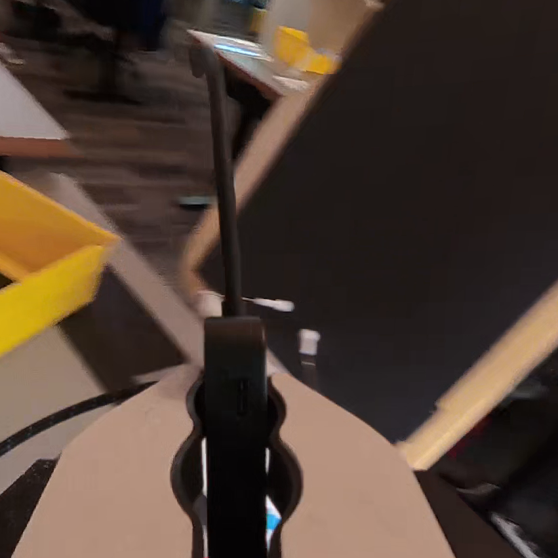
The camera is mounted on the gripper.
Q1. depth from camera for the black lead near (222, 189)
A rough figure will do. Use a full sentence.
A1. Relative to the camera, the black lead near (222, 189) sits at a depth of 14 cm.

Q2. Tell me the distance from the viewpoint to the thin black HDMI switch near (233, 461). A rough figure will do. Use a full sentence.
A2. The thin black HDMI switch near (233, 461) has a depth from the camera of 11 cm.

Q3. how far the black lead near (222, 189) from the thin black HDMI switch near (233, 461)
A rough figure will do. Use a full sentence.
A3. The vector from the black lead near (222, 189) to the thin black HDMI switch near (233, 461) has a length of 7 cm.

